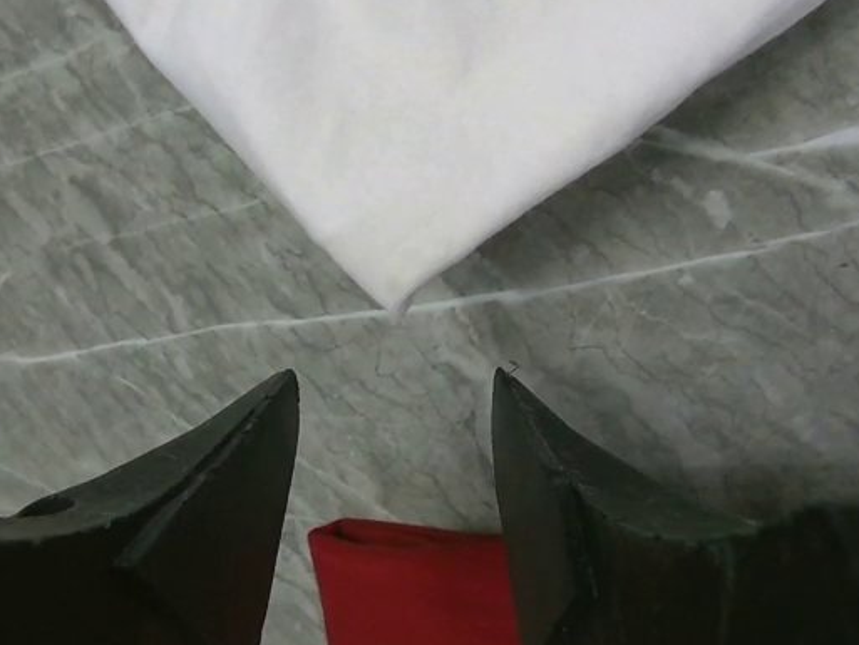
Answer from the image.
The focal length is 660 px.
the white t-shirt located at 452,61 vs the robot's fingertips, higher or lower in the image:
higher
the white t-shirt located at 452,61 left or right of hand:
right
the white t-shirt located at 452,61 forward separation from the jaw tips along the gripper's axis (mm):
45
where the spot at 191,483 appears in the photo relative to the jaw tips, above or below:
below
